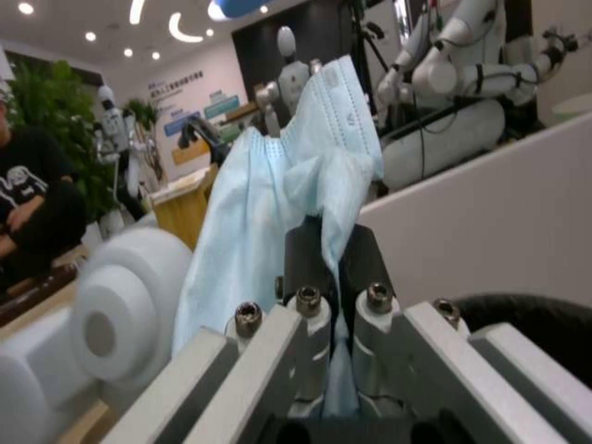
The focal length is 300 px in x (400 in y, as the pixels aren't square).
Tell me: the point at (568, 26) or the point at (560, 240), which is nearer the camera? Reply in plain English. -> Looks like the point at (560, 240).
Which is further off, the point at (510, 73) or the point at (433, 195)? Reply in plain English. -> The point at (510, 73) is further.
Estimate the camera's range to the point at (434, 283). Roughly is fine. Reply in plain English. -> The point at (434, 283) sits about 70 cm away.
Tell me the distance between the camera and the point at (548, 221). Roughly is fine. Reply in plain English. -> The point at (548, 221) sits about 69 cm away.
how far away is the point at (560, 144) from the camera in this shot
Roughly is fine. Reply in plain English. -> About 65 cm.
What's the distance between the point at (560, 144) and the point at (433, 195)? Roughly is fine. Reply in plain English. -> About 29 cm apart.
